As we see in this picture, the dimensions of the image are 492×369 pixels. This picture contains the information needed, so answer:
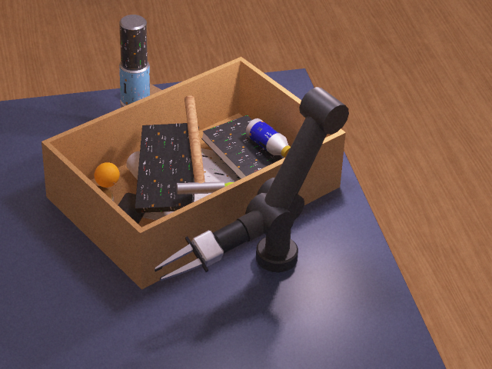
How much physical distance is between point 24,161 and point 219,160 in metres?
0.490

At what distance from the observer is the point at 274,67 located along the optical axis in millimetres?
4666

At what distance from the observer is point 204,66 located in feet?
15.273

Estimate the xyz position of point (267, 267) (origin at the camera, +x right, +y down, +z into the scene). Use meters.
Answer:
(0.050, 0.188, 2.861)

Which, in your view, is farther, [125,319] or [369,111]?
[369,111]

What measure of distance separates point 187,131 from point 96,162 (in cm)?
24.3

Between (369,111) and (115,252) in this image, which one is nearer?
(115,252)

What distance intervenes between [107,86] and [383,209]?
3.754 ft

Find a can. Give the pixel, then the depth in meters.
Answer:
(134, 84), 3.106 meters

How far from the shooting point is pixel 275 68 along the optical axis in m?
4.659

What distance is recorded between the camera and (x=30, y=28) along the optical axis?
481.3 centimetres

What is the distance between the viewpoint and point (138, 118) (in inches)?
121.72

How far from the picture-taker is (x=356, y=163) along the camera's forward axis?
13.915 feet

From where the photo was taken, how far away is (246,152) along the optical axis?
3.119 meters

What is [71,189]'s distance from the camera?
9.536ft

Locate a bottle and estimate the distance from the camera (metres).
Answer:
(267, 137), 3.082 metres

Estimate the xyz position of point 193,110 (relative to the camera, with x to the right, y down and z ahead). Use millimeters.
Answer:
(-127, -179, 3028)

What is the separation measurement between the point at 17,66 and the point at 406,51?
4.792ft
